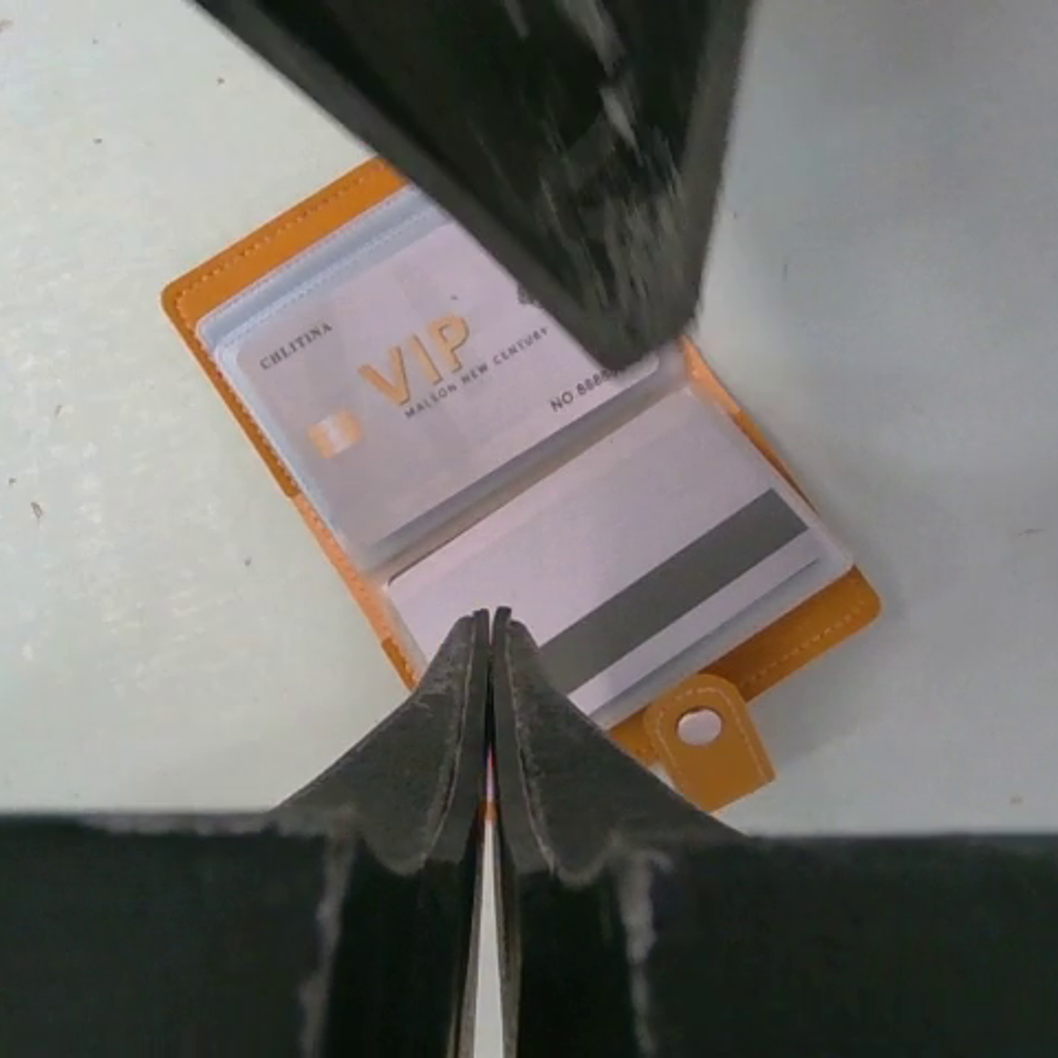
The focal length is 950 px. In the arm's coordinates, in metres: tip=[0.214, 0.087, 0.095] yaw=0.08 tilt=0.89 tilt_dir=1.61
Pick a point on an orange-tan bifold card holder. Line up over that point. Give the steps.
Orange-tan bifold card holder: pixel (505, 474)
Where the gripper would land: (474, 598)
Error right in the image: about 0.007 m
Error up in the image: about 0.030 m
Image right, in the arm's axes = (cos(yaw), sin(yaw)) = (cos(0.08), sin(0.08)) = (0.997, 0.080)
Image up, in the arm's axes = (-sin(yaw), cos(yaw)) = (-0.080, 0.997)
Move = error right * image right + error up * image up = 0.007 * (0.997, 0.080) + 0.030 * (-0.080, 0.997) = (0.005, 0.030) m
Target = tip + move = (0.214, 0.087) + (0.005, 0.030) = (0.219, 0.117) m
Distance to move = sqrt(0.005^2 + 0.030^2) = 0.030 m
Lined up already (within 0.02 m)? 0.030 >= 0.02, so no
